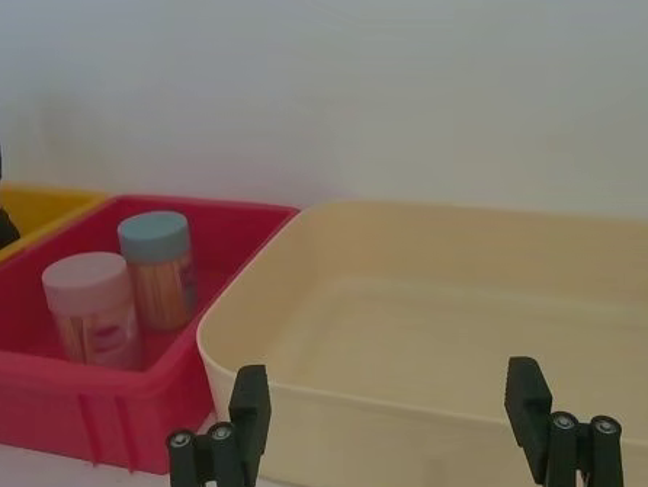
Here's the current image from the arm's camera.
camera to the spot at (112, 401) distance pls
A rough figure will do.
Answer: 30 centimeters.
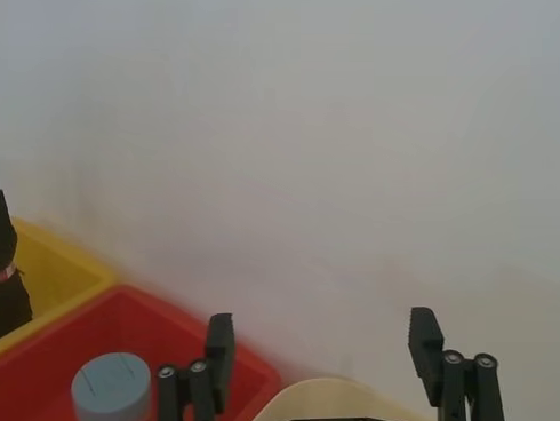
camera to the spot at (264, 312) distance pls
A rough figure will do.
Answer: 38 centimeters.
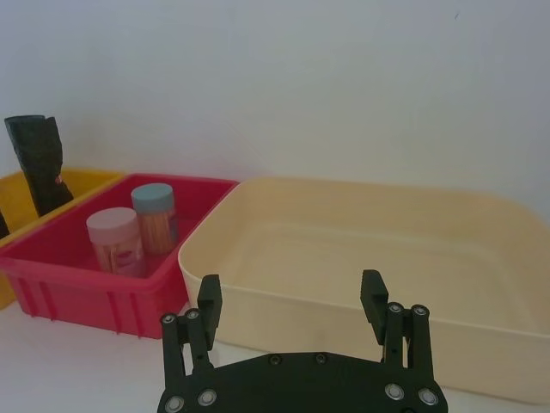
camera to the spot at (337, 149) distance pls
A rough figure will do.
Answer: 46 centimeters.
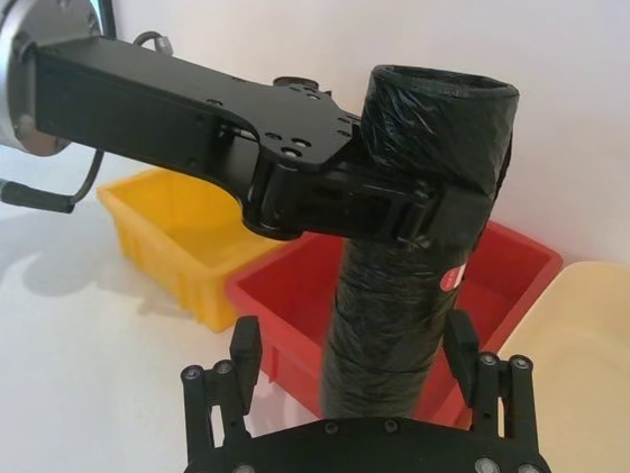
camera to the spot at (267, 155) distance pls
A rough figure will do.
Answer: 12 centimeters.
